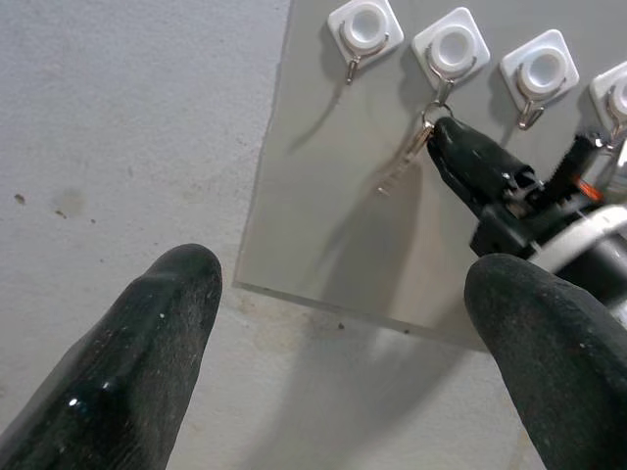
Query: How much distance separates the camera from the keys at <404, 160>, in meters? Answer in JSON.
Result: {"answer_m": 0.282}
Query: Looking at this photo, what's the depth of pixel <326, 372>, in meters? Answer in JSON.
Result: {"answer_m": 0.329}
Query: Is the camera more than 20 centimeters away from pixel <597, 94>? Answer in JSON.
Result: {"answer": true}
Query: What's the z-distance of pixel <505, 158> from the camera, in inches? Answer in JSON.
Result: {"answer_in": 8.7}
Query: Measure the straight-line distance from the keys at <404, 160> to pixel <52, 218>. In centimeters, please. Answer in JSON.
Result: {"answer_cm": 27.8}
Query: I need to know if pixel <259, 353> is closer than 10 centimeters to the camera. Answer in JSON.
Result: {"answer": false}
